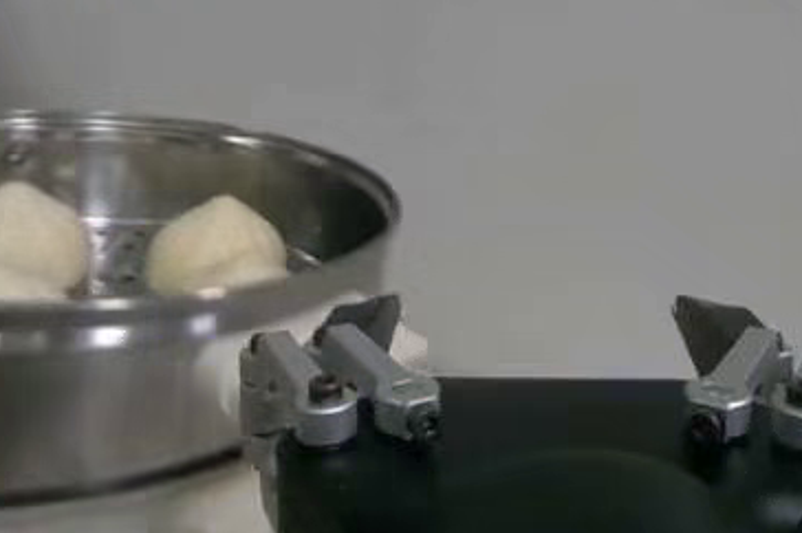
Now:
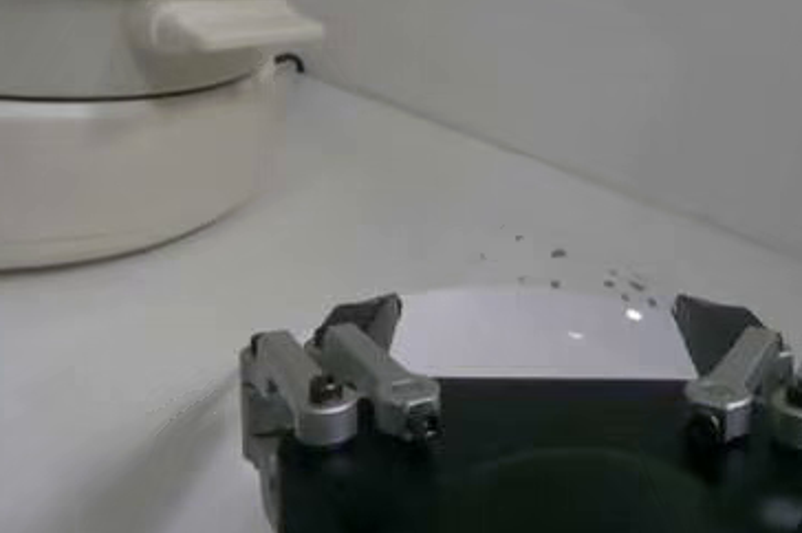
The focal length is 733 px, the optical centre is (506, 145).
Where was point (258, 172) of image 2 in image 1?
out of view
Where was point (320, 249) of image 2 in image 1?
out of view
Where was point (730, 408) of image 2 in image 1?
on the gripper
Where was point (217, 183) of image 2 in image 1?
out of view
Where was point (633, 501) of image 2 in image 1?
on the gripper
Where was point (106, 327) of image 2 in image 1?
out of view
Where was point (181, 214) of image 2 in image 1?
out of view
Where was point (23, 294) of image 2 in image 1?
out of view
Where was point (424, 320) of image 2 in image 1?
out of view
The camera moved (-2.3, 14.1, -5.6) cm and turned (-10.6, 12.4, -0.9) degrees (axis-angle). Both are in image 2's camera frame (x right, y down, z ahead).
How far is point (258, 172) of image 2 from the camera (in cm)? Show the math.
In image 1: out of view, so can't triangulate
Depth by eye ≈ 44.0 cm
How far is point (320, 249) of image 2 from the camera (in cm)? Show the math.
In image 1: out of view, so can't triangulate
Depth by eye ≈ 42.2 cm
